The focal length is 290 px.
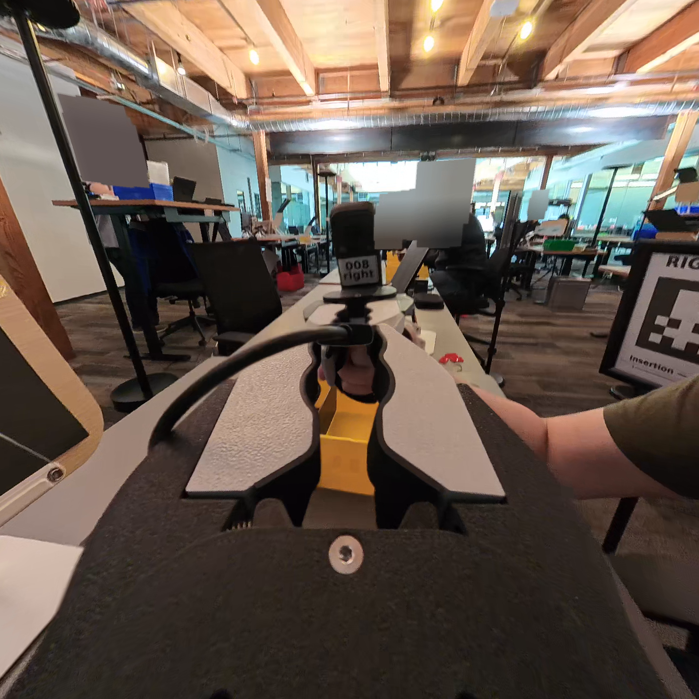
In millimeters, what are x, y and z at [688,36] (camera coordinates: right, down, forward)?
(3997, -3688, 3456)

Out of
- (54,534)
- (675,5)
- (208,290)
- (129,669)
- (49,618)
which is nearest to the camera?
(129,669)

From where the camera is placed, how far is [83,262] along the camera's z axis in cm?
434.6

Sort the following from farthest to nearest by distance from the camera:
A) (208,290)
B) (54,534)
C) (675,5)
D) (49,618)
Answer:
1. (675,5)
2. (208,290)
3. (54,534)
4. (49,618)

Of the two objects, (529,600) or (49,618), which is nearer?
(529,600)

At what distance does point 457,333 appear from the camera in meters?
1.10

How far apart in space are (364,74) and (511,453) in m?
6.55

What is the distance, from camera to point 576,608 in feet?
0.15

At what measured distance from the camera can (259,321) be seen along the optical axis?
1.55 meters

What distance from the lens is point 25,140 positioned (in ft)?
11.82

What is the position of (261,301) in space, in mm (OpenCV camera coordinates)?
(-475, -259, 1584)

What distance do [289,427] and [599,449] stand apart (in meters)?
0.42

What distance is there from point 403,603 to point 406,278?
0.79 meters

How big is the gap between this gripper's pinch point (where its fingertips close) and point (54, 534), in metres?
0.47

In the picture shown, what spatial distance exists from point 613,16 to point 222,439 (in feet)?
18.17

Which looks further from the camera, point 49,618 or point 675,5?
point 675,5

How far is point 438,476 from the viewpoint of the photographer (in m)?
0.07

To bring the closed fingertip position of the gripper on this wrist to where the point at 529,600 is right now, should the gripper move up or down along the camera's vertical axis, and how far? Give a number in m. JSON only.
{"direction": "down", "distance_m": 0.047}

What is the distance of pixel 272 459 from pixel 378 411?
1.23 inches

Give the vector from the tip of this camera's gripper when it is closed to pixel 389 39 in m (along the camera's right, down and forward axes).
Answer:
(0.500, -3.865, 3.525)

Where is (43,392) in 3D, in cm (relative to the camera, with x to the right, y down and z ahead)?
(-29.3, 4.1, 28.1)

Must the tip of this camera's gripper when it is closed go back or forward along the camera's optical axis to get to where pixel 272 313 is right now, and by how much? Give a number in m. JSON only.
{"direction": "forward", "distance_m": 1.508}

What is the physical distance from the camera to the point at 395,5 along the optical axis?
3.42 m

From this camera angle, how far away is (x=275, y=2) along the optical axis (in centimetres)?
328.7

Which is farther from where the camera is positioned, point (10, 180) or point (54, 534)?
point (10, 180)

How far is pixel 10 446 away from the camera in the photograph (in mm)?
248

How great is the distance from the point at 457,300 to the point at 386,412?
7.250 feet
